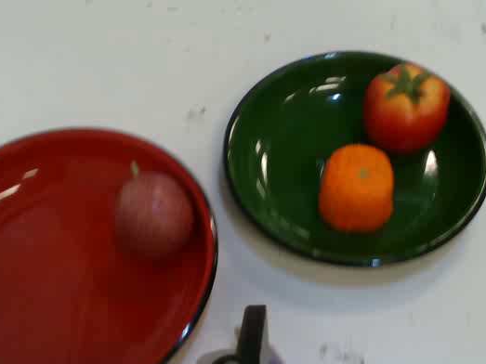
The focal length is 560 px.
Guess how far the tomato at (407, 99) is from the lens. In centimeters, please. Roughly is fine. 46 centimeters.
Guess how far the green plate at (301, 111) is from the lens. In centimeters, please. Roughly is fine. 54 centimeters.
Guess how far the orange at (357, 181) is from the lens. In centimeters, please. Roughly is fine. 44 centimeters.
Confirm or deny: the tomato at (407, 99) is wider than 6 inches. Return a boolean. False
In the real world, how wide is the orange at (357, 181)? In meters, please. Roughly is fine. 0.06 meters.
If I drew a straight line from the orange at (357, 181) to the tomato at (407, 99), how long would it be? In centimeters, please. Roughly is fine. 9 centimeters.
